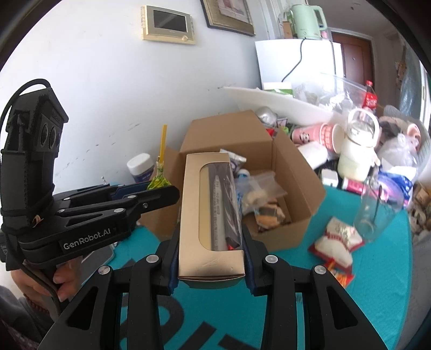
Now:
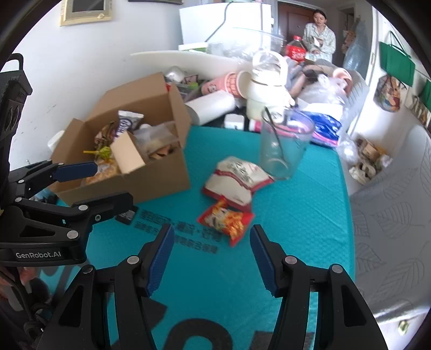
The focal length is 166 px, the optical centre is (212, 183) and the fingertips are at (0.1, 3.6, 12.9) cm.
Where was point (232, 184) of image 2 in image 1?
[339, 248]
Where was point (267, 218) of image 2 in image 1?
[357, 276]
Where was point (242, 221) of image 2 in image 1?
[346, 282]
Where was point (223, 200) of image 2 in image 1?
[333, 262]
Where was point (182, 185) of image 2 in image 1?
[293, 243]
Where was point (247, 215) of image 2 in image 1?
[349, 276]
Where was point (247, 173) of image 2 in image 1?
[347, 236]
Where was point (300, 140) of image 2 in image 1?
[389, 207]
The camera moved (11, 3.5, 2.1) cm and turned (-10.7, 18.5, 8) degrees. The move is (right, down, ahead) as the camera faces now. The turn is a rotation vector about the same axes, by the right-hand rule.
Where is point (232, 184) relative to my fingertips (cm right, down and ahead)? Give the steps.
Match in image 1: (339, 248)
Lens distortion: too large to triangulate
Estimated depth ≈ 24.0 cm
Right of the camera = (x - centre x) × depth / focal length = (232 - 212) × 24.0 / 166 = 2.9 cm
Down from the camera = (y - centre y) × depth / focal length = (184 - 183) × 24.0 / 166 = 0.1 cm
From the fingertips = (right, down, depth) - fingertips = (2.9, 0.1, 24.0) - (0.1, 3.6, 12.9) = (2.8, -3.5, 11.1) cm
Would closing now pinch that exact spot? no
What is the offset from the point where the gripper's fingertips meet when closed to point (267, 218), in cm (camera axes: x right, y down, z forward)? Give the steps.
Match in image 1: (357, 276)
Lens distortion: too large to triangulate
Estimated depth ≈ 23.6 cm
Right of the camera ≈ 8.3 cm
Down from the camera ≈ 5.1 cm
From the fingertips = (right, down, depth) - fingertips = (8.3, 5.1, 23.6) - (0.1, 3.6, 12.9) = (8.2, 1.5, 10.7) cm
Would closing now pinch that exact spot? no
